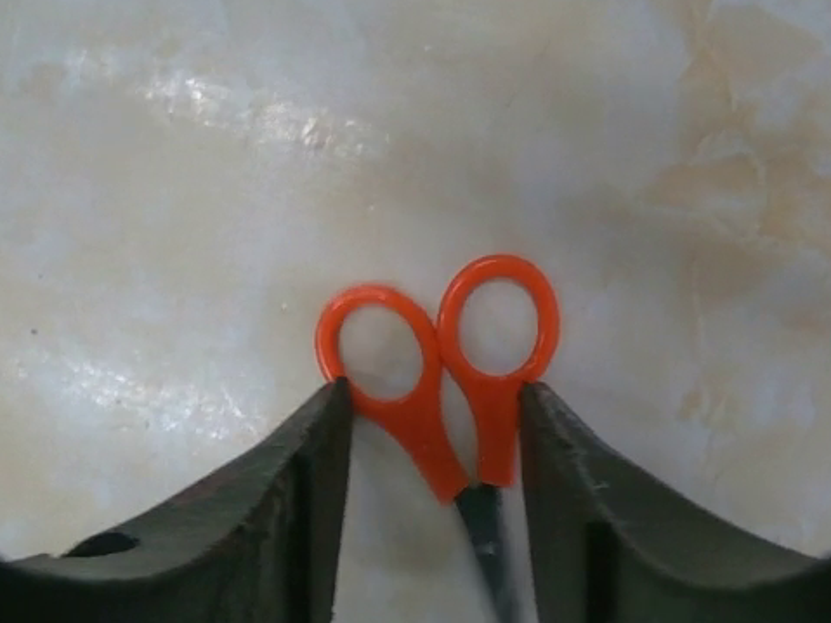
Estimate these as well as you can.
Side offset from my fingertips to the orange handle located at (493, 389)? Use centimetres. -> right 1.2 centimetres
